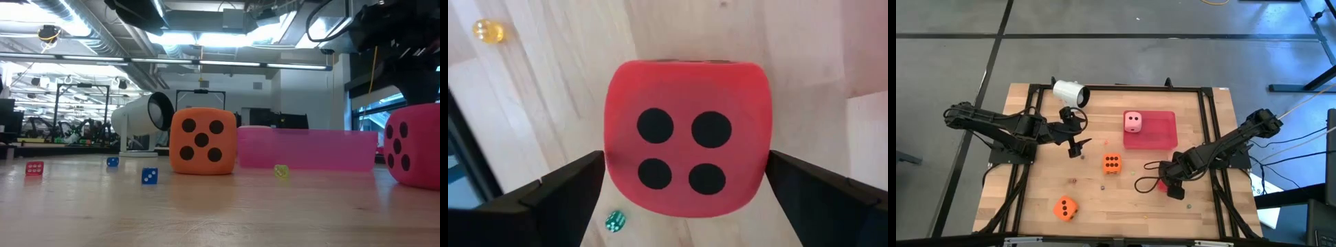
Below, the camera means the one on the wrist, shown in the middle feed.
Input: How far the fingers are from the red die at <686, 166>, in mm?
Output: about 10 mm
